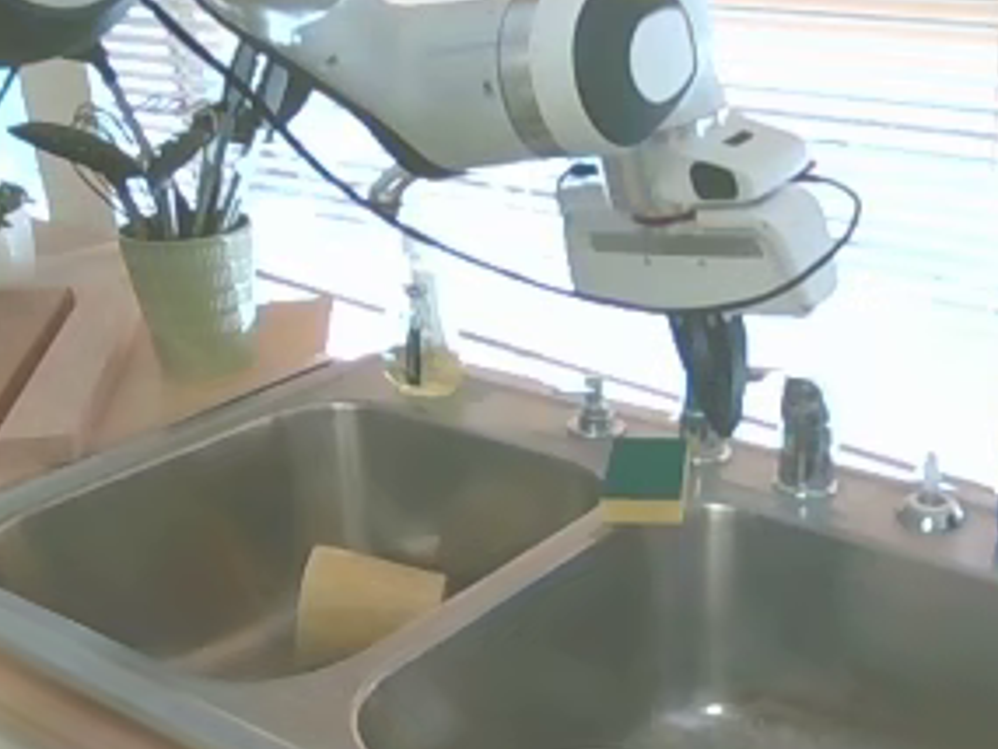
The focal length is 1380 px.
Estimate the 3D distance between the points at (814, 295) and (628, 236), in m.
0.140
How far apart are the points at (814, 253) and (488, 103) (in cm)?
21.2
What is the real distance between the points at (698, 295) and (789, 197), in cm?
9.4
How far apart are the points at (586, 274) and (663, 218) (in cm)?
10.0
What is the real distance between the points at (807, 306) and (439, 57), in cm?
25.4
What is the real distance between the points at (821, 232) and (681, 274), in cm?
9.9
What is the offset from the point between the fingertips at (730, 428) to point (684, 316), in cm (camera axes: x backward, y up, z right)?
4.0, 7.2, -3.2
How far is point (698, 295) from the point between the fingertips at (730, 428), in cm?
10.9
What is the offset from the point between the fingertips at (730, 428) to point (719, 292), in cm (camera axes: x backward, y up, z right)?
8.1, 8.2, -1.1
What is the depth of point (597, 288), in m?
0.929
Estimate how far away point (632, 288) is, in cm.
90.7
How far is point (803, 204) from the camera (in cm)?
81.2
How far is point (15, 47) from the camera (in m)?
0.385
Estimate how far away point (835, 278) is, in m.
0.832
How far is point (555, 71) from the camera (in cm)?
70.4
